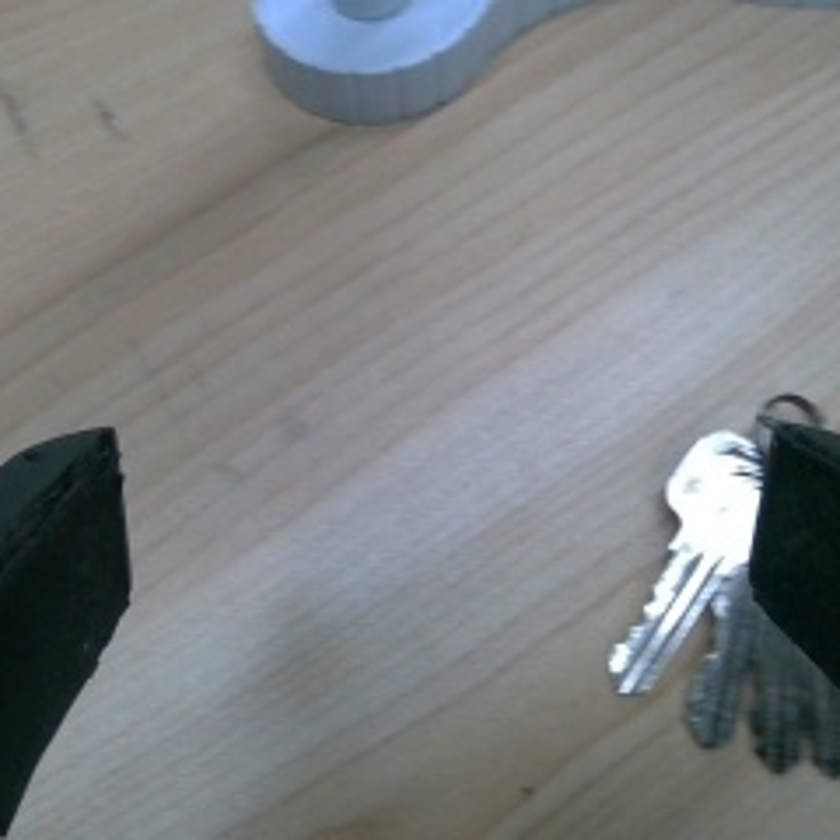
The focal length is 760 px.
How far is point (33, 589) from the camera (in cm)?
7.5
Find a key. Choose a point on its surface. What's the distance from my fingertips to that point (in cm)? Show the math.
Where the fingertips would meet: pixel (425, 470), depth ≈ 11.4 cm
Key: pixel (712, 481), depth ≈ 14.5 cm
Forward = object depth − fingertip depth = 14.5 − 11.4 = 3.1 cm
Right of the fingertips ≈ 5.7 cm
Down from the fingertips ≈ 0.4 cm
Distance = √(forward² + right² + down²) = √(3.1² + 5.7² + 0.4²) = 6.5 cm
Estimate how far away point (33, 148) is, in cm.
19.3
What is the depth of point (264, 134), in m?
0.19
